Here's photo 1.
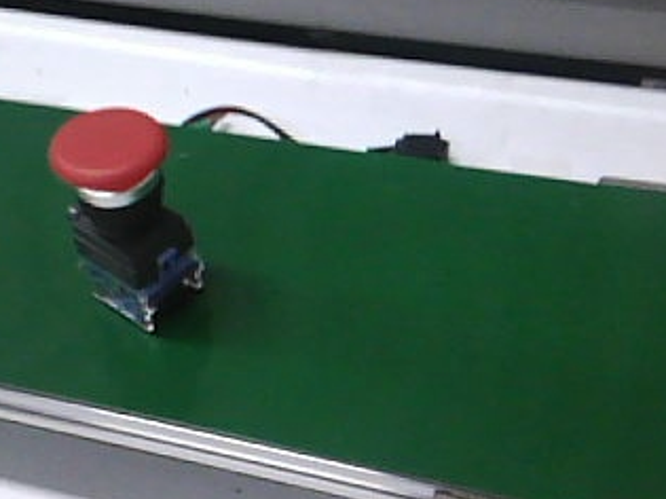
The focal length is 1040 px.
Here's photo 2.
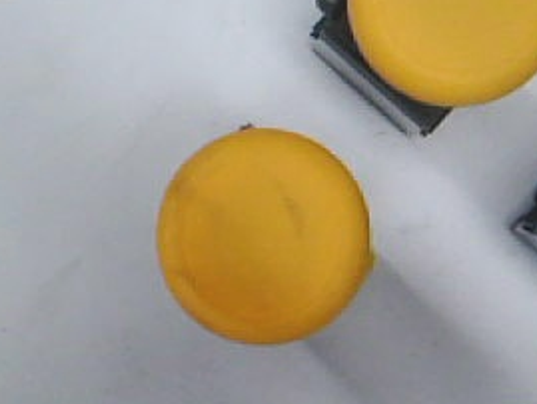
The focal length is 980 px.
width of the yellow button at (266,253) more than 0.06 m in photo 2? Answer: No.
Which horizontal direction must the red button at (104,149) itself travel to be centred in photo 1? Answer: Right.
